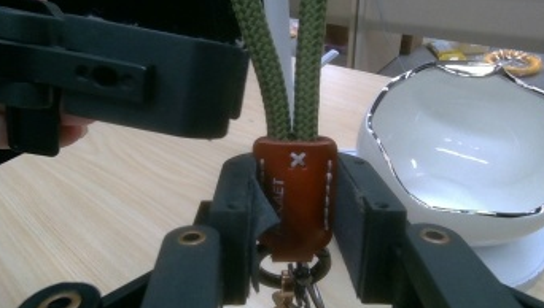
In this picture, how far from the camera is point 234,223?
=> 2.7 in
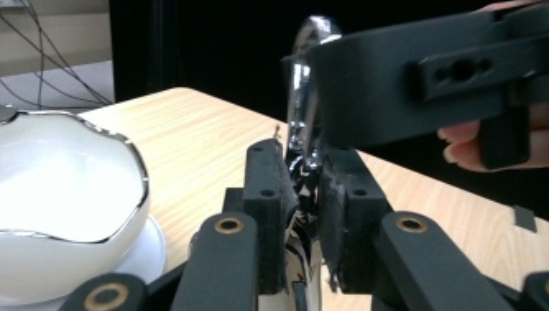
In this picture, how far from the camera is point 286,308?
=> 3.7 in
